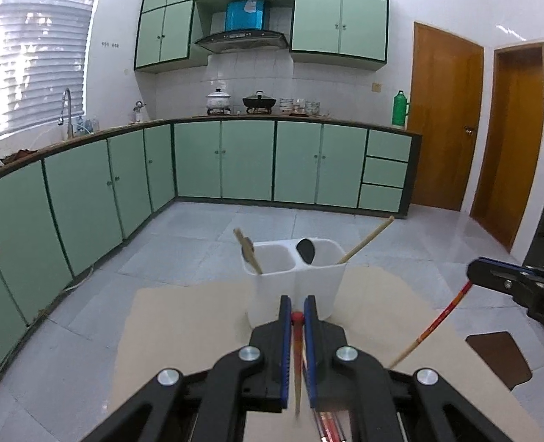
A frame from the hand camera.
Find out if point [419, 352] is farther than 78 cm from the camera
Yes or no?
no
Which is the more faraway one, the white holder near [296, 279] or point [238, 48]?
point [238, 48]
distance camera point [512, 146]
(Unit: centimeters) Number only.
167
